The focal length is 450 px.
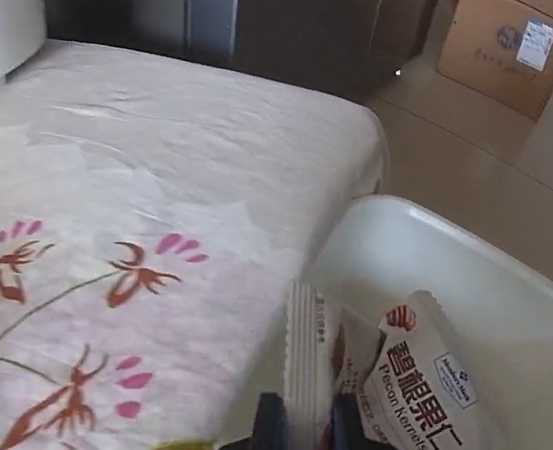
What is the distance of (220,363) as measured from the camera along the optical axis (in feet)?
0.526

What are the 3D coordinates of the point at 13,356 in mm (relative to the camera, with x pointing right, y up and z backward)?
(-108, -49, -153)

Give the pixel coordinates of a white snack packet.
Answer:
[399, 398]

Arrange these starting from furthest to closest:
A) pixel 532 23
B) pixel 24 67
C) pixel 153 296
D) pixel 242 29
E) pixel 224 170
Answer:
pixel 532 23 → pixel 242 29 → pixel 24 67 → pixel 224 170 → pixel 153 296

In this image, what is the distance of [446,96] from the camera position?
41.63 inches

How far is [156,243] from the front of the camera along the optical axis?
0.202 meters

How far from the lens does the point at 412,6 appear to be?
902 millimetres

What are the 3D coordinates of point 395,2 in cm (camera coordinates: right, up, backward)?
(22.5, 45.4, -79.2)

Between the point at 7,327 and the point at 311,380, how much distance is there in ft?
0.432

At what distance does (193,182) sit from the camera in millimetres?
237

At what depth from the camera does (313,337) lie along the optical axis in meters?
0.141

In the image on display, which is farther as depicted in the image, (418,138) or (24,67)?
(418,138)

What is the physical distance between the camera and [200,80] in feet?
1.075

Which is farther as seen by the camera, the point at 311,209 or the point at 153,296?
the point at 311,209

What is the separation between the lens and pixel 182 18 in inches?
18.53

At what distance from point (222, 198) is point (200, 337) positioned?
8.3 cm

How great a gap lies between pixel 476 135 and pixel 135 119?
860 mm

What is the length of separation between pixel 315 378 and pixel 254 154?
159 mm
